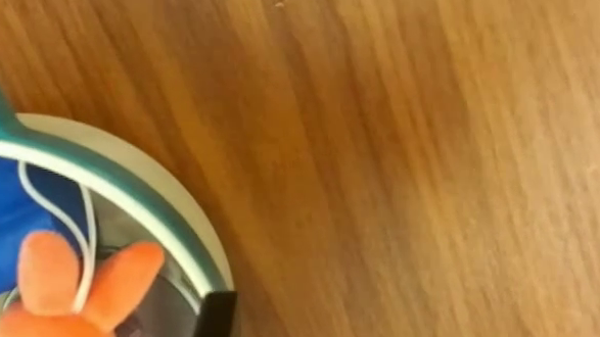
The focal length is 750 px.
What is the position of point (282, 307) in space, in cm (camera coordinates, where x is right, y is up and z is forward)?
(-0.6, -4.5, 23.7)

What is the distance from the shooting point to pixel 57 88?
0.724ft

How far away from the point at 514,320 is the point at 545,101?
0.071 meters

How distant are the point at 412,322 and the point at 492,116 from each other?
0.070 meters

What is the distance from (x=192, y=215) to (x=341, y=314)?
58 millimetres

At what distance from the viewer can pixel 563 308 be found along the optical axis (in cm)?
24.1

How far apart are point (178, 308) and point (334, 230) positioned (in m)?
0.054

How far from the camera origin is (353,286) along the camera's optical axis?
0.775 feet

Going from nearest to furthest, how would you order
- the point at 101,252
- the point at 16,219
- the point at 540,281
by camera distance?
1. the point at 16,219
2. the point at 101,252
3. the point at 540,281

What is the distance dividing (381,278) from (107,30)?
0.364 feet

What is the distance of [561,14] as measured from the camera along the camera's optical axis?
0.735ft

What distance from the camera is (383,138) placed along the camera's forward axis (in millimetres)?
228

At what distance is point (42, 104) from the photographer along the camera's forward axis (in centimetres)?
22.2

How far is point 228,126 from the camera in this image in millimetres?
225

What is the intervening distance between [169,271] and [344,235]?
0.055m

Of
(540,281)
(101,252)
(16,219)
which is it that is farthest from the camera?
(540,281)

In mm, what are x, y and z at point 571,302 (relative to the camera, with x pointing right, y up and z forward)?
(89, -44, 241)

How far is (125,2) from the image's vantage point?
8.57 inches

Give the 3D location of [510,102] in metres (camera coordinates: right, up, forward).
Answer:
(0.064, 0.020, 0.228)

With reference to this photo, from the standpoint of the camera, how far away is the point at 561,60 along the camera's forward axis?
0.743ft

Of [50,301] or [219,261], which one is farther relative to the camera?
[219,261]

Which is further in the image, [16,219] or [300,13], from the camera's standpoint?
[300,13]
